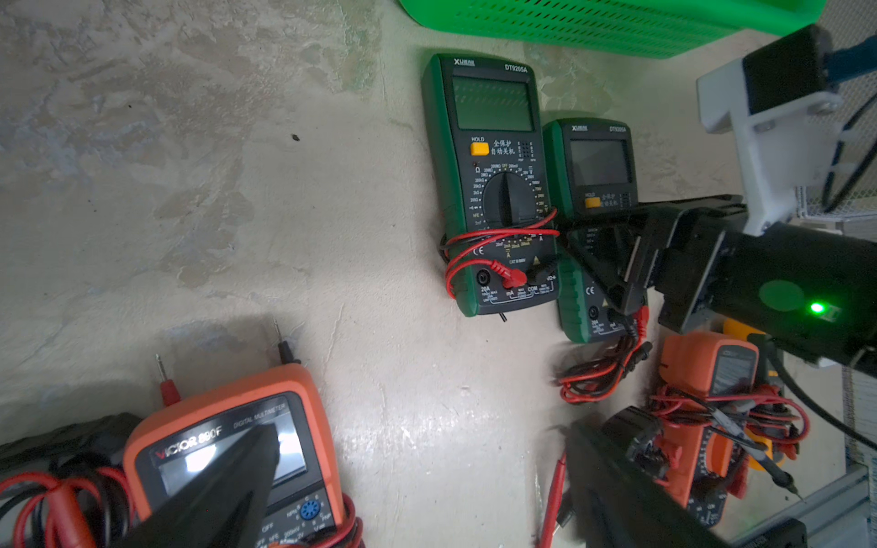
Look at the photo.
If the orange multimeter at (181, 438) were exchanged with the green multimeter at (479, 92), would the orange multimeter at (181, 438) have to travel leftward in the camera's view? -> no
If a banner gradually covered the image from the top down, which of the orange multimeter at (181, 438) or the green multimeter at (479, 92) would be hidden first? -> the green multimeter
If the robot pushed the orange multimeter at (181, 438) sideways toward the green multimeter at (479, 92), would it push to the left or right, as seen by the camera? -> right
Does the orange multimeter at (181, 438) fall short of being as close to the camera as the green multimeter at (479, 92)? -> no
Would `dist(the green multimeter at (479, 92)) > dist(the orange multimeter at (181, 438))` evaluate to true, with dist measured from the camera? -> yes
